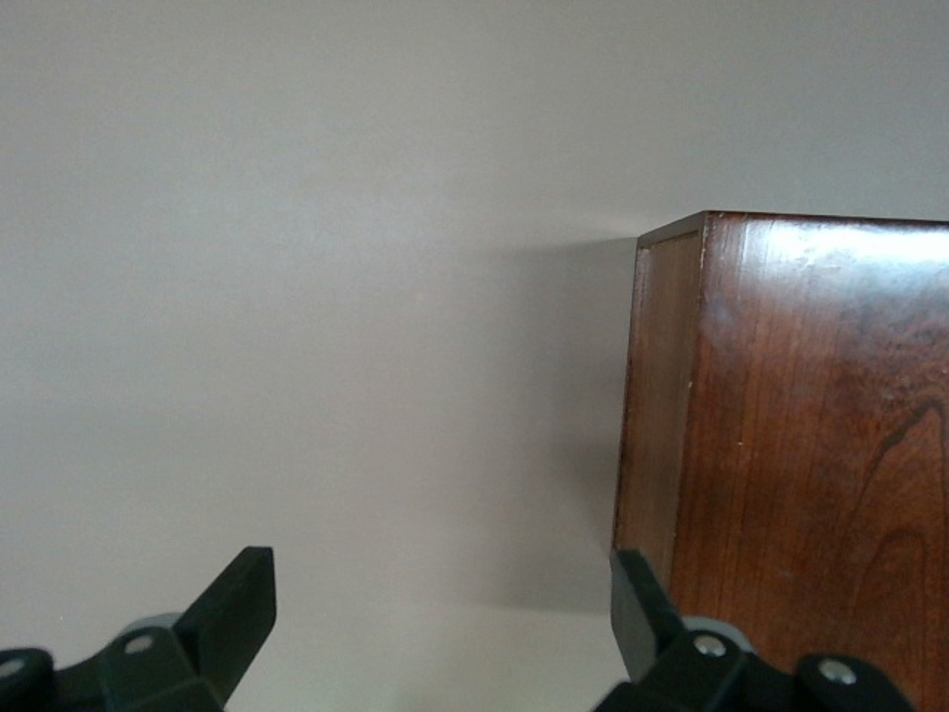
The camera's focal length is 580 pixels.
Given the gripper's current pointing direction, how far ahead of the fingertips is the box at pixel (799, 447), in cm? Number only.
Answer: 21.7
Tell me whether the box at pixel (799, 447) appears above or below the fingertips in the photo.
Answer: above
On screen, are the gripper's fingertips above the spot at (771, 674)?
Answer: yes
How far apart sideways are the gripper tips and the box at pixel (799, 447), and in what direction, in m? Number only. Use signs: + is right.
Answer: 0.224
